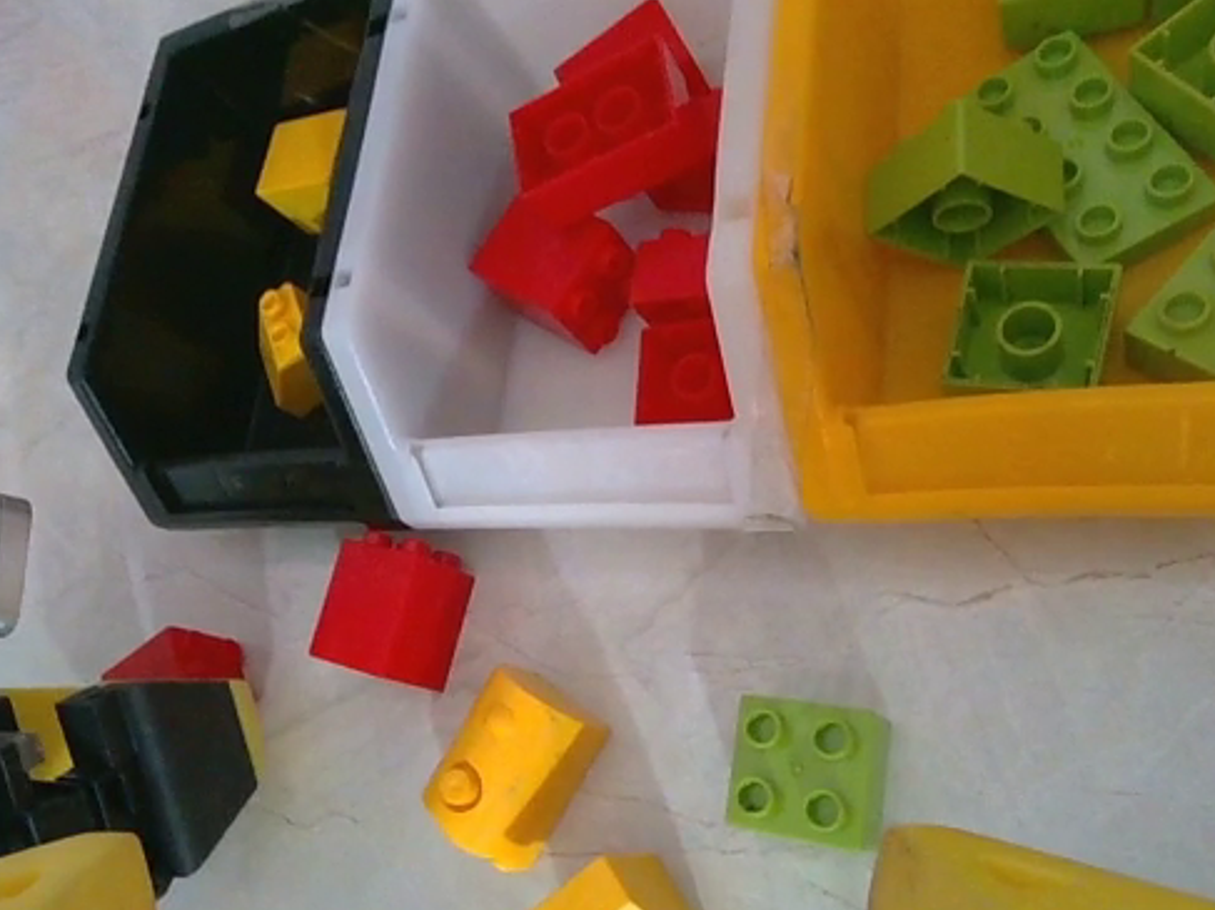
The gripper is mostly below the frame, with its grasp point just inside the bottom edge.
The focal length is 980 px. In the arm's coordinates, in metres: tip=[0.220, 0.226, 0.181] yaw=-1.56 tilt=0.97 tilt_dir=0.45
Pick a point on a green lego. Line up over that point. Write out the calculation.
Green lego: at (804, 771)
Where the gripper would land: (890, 891)
Offset right in the picture: about -0.012 m
Offset up in the picture: about 0.026 m
Picture right, in the arm's axes = (cos(yaw), sin(yaw)) = (cos(-1.56), sin(-1.56)) = (0.011, -1.000)
Picture up, in the arm's axes = (-sin(yaw), cos(yaw)) = (1.000, 0.011)
Move = offset right * picture right + offset up * picture up = -0.012 * (0.011, -1.000) + 0.026 * (1.000, 0.011) = (0.026, 0.012) m
Target = tip + move = (0.220, 0.226) + (0.026, 0.012) = (0.246, 0.238) m
Distance to move = sqrt(0.026^2 + 0.012^2) = 0.029 m
Lined up to begin with (within 0.02 m)? 0.029 >= 0.02, so no
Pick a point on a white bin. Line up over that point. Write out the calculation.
White bin: at (555, 472)
Where the gripper would land: (890, 891)
Offset right in the picture: about -0.062 m
Offset up in the picture: about 0.106 m
Picture right, in the arm's axes = (cos(yaw), sin(yaw)) = (cos(-1.56), sin(-1.56)) = (0.011, -1.000)
Picture up, in the arm's axes = (-sin(yaw), cos(yaw)) = (1.000, 0.011)
Move = offset right * picture right + offset up * picture up = -0.062 * (0.011, -1.000) + 0.106 * (1.000, 0.011) = (0.105, 0.063) m
Target = tip + move = (0.220, 0.226) + (0.105, 0.063) = (0.325, 0.289) m
Distance to move = sqrt(0.105^2 + 0.063^2) = 0.122 m
Lined up to begin with (within 0.02 m)? 0.122 >= 0.02, so no
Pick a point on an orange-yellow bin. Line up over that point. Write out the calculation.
Orange-yellow bin: at (1054, 445)
Where the gripper would land: (890, 891)
Offset right in the picture: about 0.053 m
Offset up in the picture: about 0.083 m
Picture right, in the arm's axes = (cos(yaw), sin(yaw)) = (cos(-1.56), sin(-1.56)) = (0.011, -1.000)
Picture up, in the arm's axes = (-sin(yaw), cos(yaw)) = (1.000, 0.011)
Move = offset right * picture right + offset up * picture up = 0.053 * (0.011, -1.000) + 0.083 * (1.000, 0.011) = (0.084, -0.052) m
Target = tip + move = (0.220, 0.226) + (0.084, -0.052) = (0.304, 0.174) m
Distance to move = sqrt(0.084^2 + (-0.052)^2) = 0.099 m
Lined up to begin with (within 0.02 m)? 0.099 >= 0.02, so no
